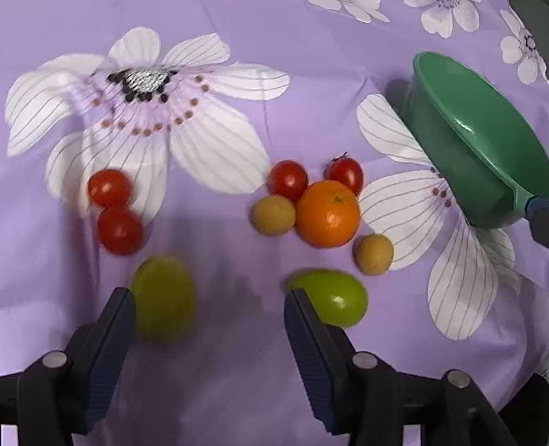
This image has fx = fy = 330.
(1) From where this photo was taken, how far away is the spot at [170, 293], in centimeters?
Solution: 14.4 centimeters.
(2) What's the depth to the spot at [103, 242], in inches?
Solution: 6.2 inches.
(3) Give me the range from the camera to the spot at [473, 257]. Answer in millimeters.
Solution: 215 millimeters.
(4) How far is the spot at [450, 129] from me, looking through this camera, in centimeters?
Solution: 23.3 centimeters.
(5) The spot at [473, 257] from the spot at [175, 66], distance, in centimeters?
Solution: 28.2 centimeters.
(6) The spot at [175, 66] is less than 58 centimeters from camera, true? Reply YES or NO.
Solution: YES.
